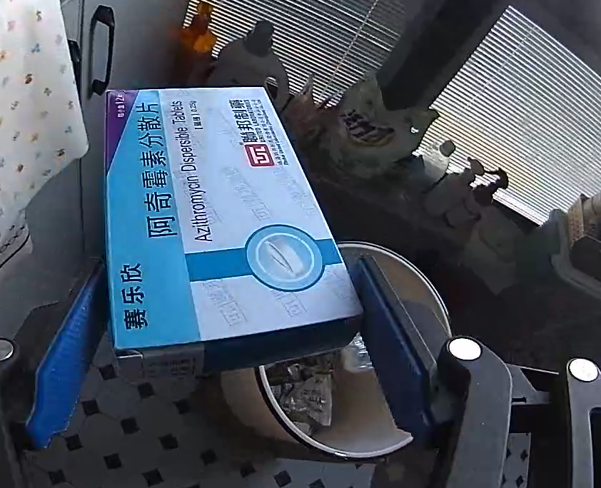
(1) Given the spot at pixel [23, 302] and the spot at pixel [279, 142], return the one closer to the camera.
Solution: The spot at pixel [279, 142].
(2) At what distance from the camera does the spot at pixel [548, 202] appear?
Solution: 103.0 centimetres.
(3) In this photo, does the spot at pixel [168, 371] lie less than 5 centimetres from the point the shot was taken from? Yes or no?
Solution: No.
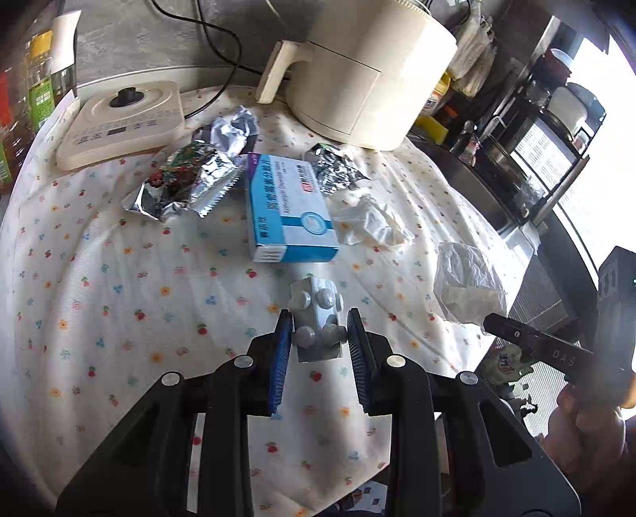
(4) Given the spot at pixel [339, 443] and the spot at pixel [169, 299], return the one closer to the camera.
Solution: The spot at pixel [339, 443].
(5) At what distance from the camera does the spot at pixel [406, 280] appear?
Solution: 23.0 centimetres.
(6) In this photo, does the spot at pixel [452, 284] lie less than 40 centimetres from the point the shot was taken from? Yes or no?
Solution: Yes.
